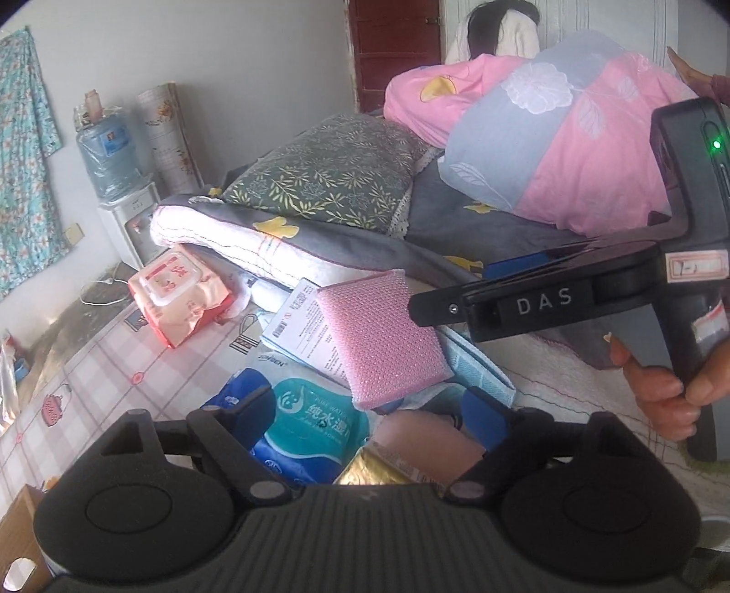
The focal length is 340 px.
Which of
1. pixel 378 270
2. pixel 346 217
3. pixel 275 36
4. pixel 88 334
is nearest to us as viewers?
pixel 378 270

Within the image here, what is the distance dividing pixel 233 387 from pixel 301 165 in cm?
37.6

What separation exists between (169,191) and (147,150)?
25.9 centimetres

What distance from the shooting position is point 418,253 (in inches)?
14.40

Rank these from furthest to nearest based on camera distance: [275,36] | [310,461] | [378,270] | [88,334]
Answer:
[275,36], [88,334], [378,270], [310,461]

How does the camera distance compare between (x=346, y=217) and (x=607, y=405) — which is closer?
(x=607, y=405)

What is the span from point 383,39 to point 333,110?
73.1 cm

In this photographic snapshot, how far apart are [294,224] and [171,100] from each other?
1.515m

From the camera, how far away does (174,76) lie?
4.096 ft

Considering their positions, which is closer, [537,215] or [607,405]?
[607,405]

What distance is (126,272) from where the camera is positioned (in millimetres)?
1400

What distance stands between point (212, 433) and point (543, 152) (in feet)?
1.563

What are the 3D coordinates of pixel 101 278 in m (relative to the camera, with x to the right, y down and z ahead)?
(-1.406, -0.174, 1.383)

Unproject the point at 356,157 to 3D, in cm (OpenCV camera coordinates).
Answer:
(-2.2, -27.0, 55.6)

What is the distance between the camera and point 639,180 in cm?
31.8

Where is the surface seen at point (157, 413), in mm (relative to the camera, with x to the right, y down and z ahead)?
(-246, 118, 328)

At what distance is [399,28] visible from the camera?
74.70 inches

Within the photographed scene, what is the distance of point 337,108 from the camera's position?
2399 millimetres

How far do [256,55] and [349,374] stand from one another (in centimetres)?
222.7

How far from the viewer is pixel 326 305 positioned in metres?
0.270

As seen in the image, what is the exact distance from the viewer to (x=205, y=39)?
1269mm

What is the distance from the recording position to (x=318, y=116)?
2257 millimetres

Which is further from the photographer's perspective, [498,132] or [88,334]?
[88,334]
